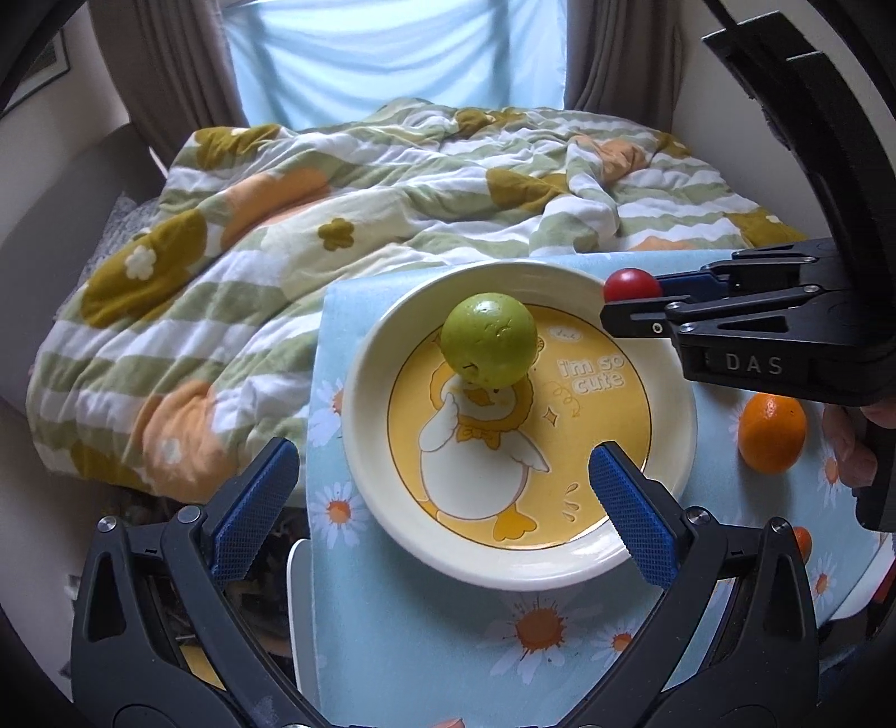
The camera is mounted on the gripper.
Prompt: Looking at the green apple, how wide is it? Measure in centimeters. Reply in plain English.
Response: Just about 5.3 cm.

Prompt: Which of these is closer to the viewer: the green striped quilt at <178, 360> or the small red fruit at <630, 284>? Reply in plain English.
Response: The small red fruit, I think.

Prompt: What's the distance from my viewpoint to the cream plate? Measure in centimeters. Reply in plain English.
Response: Roughly 17.8 cm.

